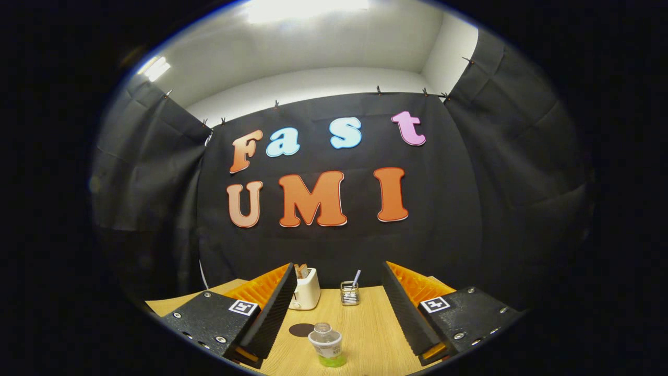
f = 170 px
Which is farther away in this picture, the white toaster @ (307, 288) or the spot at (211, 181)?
The spot at (211, 181)
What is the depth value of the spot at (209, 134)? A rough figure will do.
Approx. 116 cm
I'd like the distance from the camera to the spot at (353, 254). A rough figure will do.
Approx. 74 cm
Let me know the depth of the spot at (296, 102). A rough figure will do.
Approx. 110 cm
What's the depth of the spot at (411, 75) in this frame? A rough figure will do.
Approx. 159 cm
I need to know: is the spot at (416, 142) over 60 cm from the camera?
Yep
